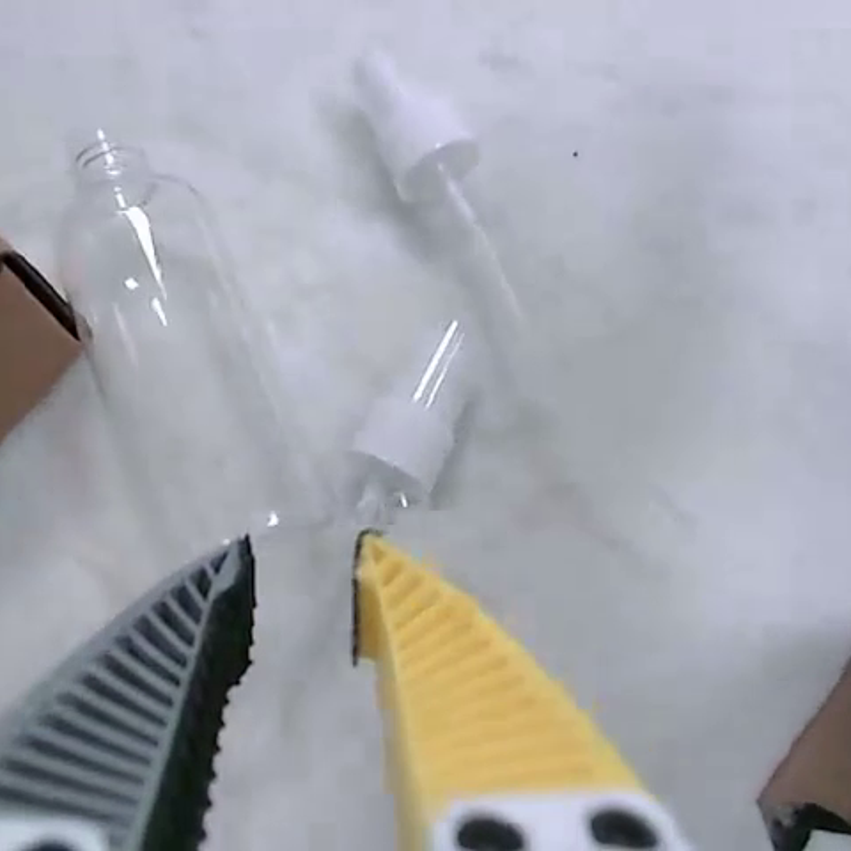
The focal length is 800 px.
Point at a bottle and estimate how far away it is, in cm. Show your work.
Pixel: (215, 468)
Endpoints: (91, 366), (245, 308)
Apparent size = √((245 - 91)² + (366 - 308)²) = 165 px
True size ≈ 4.7 cm
Depth = focal length × true size / apparent size = 800 × 4.7 / 165 = 22.8 cm
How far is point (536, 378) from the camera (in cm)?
22.0
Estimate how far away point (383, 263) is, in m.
0.231
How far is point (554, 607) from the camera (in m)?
0.202
